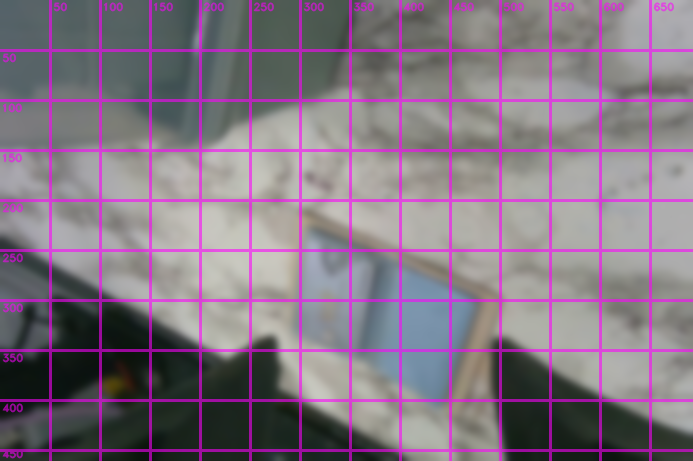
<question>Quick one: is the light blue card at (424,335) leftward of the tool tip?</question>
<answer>no</answer>
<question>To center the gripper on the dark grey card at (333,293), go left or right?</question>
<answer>left</answer>
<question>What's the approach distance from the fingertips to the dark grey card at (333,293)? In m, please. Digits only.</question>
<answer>0.142</answer>
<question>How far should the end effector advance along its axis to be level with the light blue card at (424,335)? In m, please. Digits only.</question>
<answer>0.108</answer>
